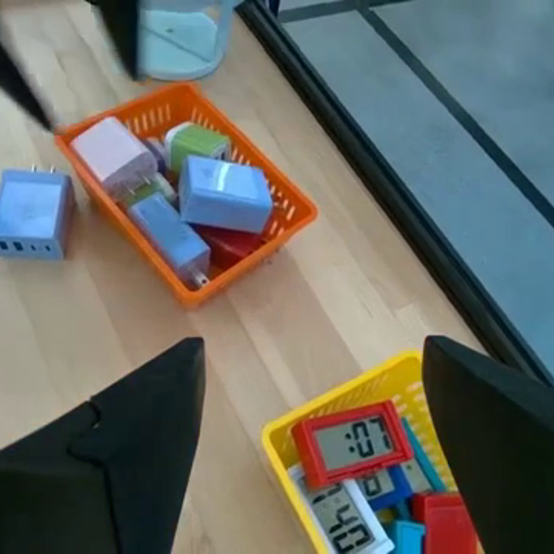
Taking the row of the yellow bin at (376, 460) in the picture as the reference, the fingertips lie above it.
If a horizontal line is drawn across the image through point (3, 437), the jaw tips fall above it.
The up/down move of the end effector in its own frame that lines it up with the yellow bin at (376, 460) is 0.136 metres down.
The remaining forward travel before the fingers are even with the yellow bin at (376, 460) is 0.124 metres.
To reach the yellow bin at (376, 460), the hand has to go right.
